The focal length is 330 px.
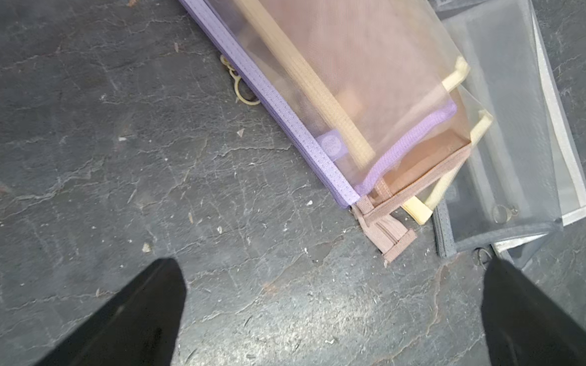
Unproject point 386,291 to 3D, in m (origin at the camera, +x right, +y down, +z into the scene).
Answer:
(0.084, 0.088, 0.298)

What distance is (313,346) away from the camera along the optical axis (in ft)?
0.91

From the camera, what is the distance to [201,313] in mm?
249

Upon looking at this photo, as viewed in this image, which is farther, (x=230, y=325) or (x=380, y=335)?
(x=380, y=335)

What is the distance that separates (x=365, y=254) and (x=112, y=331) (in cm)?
24.0

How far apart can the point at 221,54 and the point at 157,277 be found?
19.8cm

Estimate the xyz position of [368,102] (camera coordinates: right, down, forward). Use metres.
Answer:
(0.057, -0.057, 0.241)

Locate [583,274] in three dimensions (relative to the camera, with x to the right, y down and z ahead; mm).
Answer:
(364, 107, 396)

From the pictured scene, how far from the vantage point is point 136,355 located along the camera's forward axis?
84 mm

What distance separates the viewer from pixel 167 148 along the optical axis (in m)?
0.24

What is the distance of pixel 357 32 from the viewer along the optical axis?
22.8 cm

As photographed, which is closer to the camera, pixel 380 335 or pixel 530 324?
pixel 530 324

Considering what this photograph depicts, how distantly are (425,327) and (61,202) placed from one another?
0.30 m

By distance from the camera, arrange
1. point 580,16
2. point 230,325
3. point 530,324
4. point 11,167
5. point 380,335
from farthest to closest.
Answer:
point 580,16 → point 380,335 → point 230,325 → point 11,167 → point 530,324

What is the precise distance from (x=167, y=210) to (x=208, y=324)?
0.08 meters

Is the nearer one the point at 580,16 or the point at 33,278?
the point at 33,278

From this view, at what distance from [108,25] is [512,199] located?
1.197 ft

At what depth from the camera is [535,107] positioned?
290 millimetres

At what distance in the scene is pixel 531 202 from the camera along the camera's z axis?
0.993 feet

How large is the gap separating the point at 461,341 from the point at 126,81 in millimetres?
357

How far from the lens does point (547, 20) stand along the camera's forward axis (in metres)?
0.39

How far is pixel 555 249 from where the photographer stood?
1.241 ft

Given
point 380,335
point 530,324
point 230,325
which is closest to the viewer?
point 530,324
